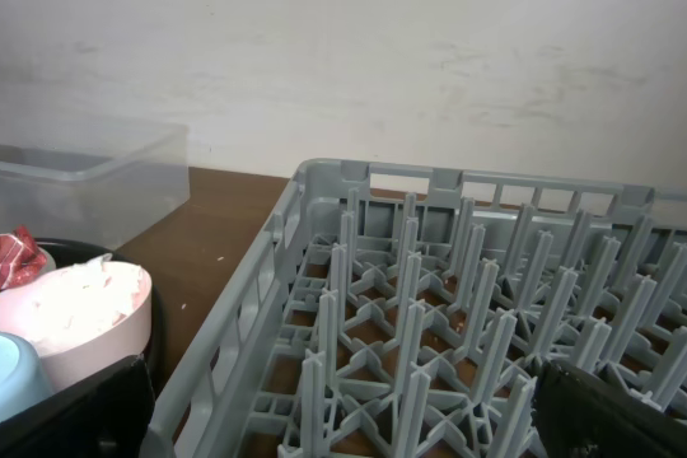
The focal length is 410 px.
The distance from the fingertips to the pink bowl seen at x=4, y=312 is 320 millimeters.
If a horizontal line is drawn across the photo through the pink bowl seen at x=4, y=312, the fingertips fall below it.
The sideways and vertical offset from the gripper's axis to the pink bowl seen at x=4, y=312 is 248 millimeters left and 108 millimeters down.
